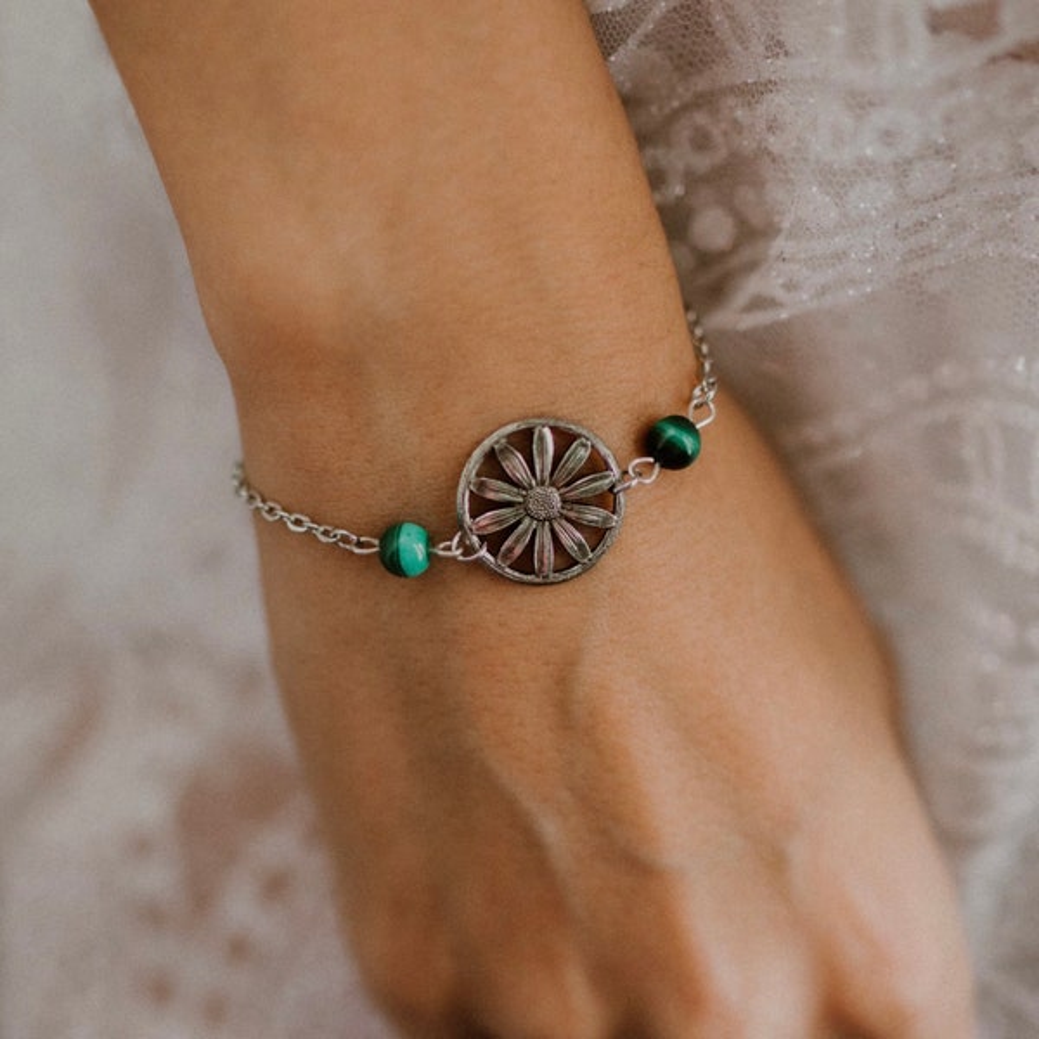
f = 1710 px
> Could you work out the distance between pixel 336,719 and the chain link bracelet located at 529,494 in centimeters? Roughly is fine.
4 cm
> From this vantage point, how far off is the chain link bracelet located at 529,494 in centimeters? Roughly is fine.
20 cm
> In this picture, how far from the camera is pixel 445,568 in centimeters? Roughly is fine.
20 cm
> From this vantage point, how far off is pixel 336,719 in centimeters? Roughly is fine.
22 cm
